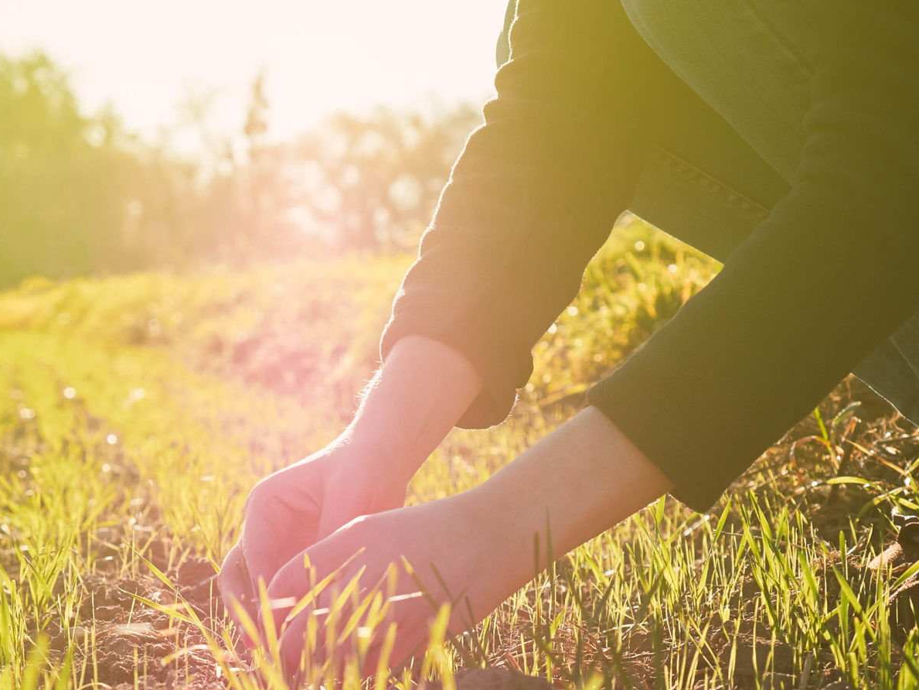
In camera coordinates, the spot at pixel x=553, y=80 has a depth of 96.0 centimetres.
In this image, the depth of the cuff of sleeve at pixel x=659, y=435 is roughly 69.7 centimetres.
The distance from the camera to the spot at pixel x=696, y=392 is 69.6 centimetres.
